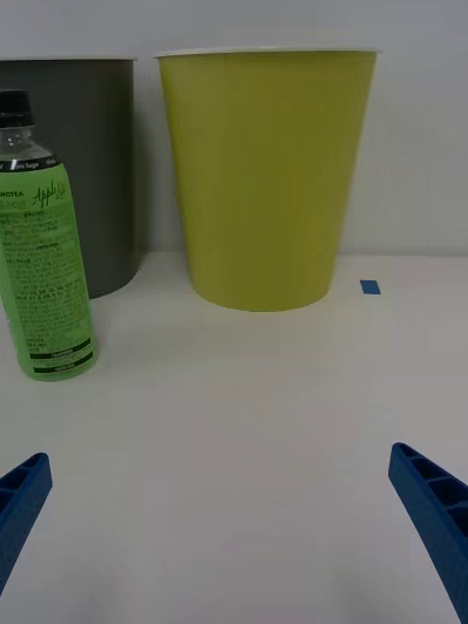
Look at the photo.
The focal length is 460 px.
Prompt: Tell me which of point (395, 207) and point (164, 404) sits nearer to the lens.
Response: Point (164, 404), I think.

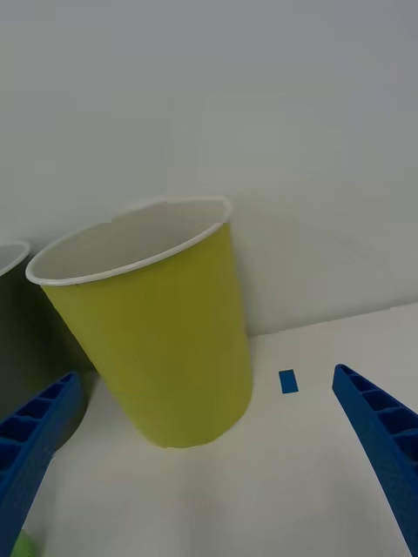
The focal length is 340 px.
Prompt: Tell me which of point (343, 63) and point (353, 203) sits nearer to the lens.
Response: Point (343, 63), I think.

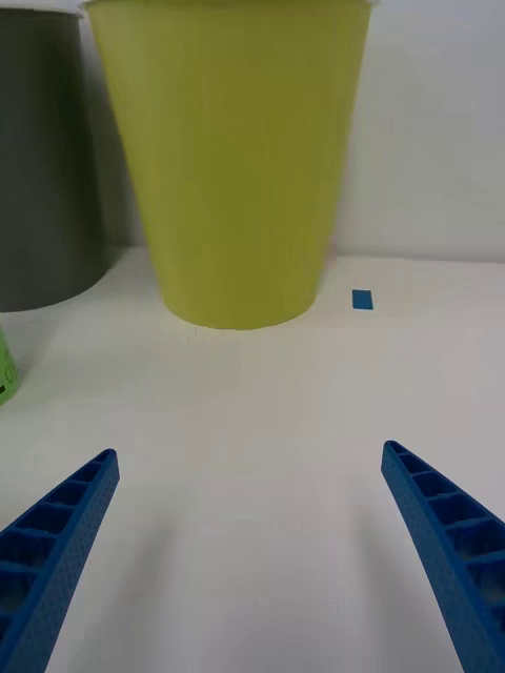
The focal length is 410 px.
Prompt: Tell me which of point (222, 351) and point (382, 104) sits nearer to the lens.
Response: Point (222, 351), I think.

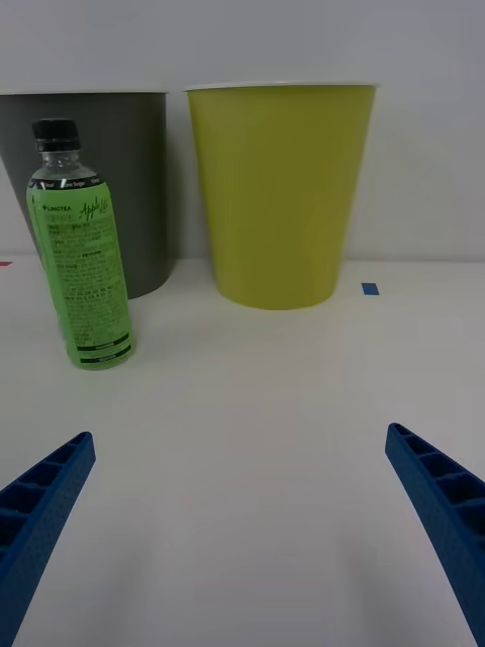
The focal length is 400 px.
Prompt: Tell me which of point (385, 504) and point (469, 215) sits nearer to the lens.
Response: Point (385, 504), I think.

